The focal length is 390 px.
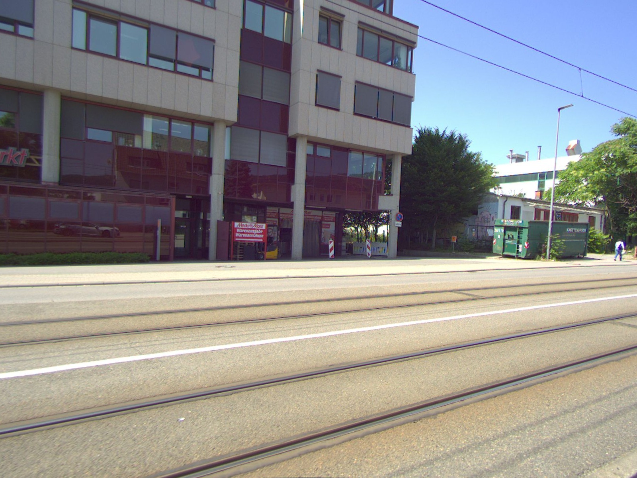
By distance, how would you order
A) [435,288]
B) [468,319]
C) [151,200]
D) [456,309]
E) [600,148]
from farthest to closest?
[600,148] > [151,200] > [435,288] > [456,309] > [468,319]

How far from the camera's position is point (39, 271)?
11.0 meters

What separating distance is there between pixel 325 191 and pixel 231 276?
1444cm

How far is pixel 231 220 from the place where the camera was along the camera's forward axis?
2081 cm

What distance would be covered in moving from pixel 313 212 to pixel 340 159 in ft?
19.5

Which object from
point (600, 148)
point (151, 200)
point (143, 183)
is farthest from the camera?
point (600, 148)

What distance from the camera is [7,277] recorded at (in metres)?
9.90

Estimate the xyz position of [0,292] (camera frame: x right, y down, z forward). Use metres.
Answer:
(-6.36, 1.03, 7.71)

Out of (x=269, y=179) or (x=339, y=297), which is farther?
(x=269, y=179)

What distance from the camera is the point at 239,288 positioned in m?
9.11

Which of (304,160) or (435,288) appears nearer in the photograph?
(435,288)

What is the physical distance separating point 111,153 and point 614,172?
152ft

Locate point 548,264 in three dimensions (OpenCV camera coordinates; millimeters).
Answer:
(11642, 1234, 20121)

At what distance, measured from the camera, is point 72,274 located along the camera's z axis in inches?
423

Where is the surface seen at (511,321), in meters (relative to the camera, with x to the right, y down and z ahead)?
(2.99, 1.23, 6.12)

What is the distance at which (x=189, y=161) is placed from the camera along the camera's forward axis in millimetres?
20738

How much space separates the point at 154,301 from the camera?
258 inches

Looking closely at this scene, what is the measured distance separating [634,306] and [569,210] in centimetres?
3469

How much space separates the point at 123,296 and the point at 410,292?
5763mm

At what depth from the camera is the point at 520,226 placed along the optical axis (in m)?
25.1

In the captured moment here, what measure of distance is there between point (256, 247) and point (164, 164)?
6.68 metres

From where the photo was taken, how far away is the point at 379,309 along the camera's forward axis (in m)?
6.53

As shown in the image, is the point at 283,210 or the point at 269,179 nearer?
the point at 269,179
